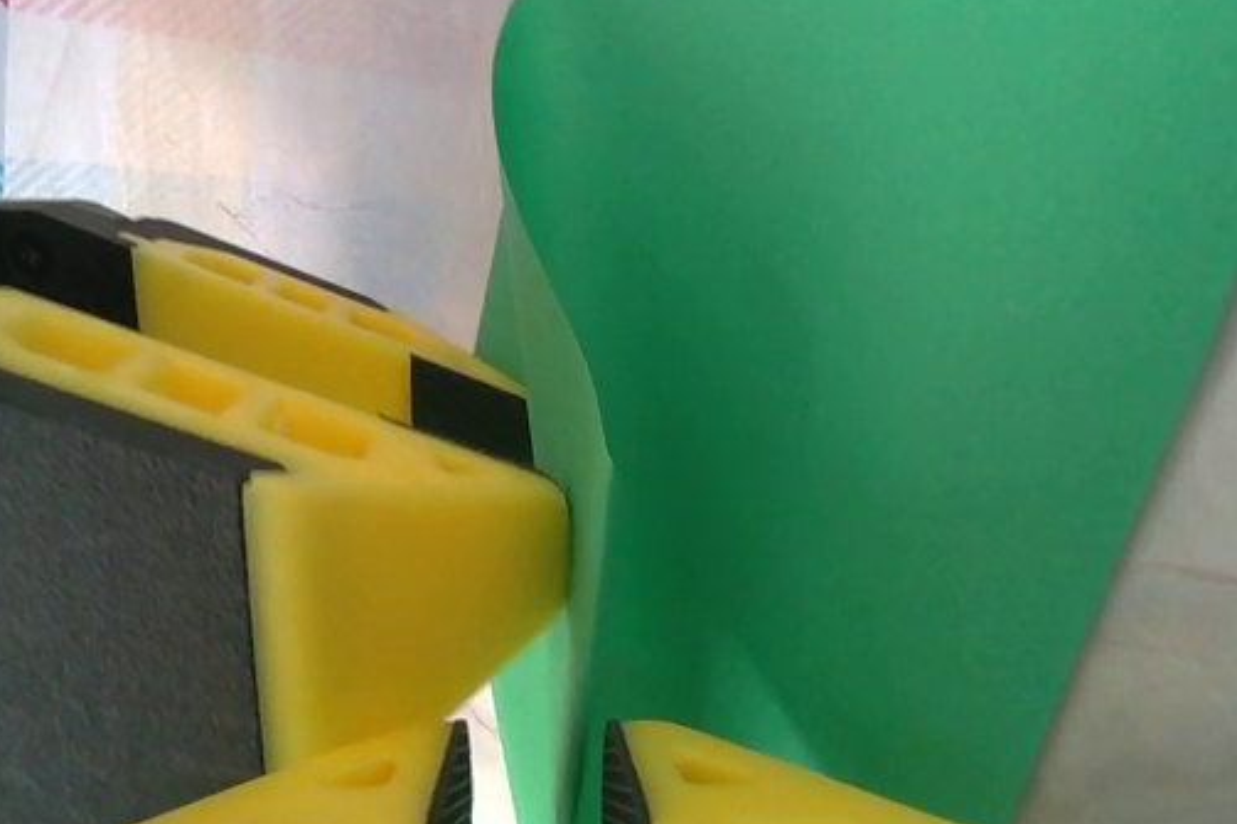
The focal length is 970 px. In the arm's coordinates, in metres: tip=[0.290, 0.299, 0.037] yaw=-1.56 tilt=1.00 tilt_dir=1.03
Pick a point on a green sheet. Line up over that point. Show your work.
Green sheet: pixel (896, 116)
Spot straight below the gripper: (731, 712)
Error right in the image: about 0.022 m
Error up in the image: about 0.062 m
Image right, in the arm's axes = (cos(yaw), sin(yaw)) = (cos(-1.56), sin(-1.56)) = (0.011, -1.000)
Image up, in the arm's axes = (-sin(yaw), cos(yaw)) = (1.000, 0.011)
Move = error right * image right + error up * image up = 0.022 * (0.011, -1.000) + 0.062 * (1.000, 0.011) = (0.062, -0.021) m
Target = tip + move = (0.290, 0.299) + (0.062, -0.021) = (0.352, 0.278) m
Distance to move = sqrt(0.062^2 + (-0.021)^2) = 0.065 m
Lined up before moving (within 0.02 m)? 0.065 >= 0.02, so no
